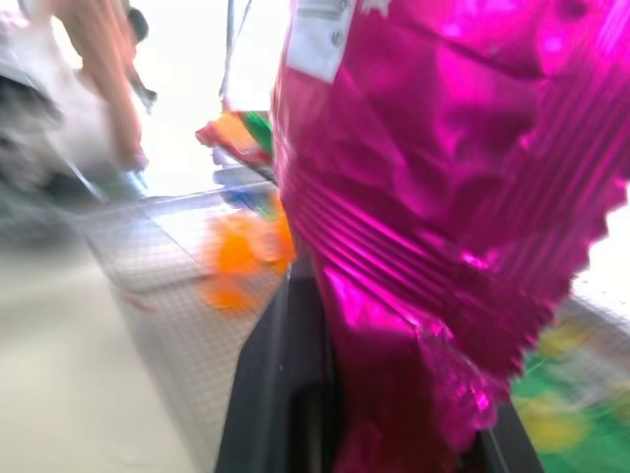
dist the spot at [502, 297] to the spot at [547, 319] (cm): 0.9
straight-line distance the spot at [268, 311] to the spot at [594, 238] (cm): 5.4
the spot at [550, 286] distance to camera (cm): 6.4
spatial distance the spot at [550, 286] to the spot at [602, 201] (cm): 1.6
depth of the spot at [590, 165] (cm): 6.2
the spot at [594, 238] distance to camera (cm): 6.0
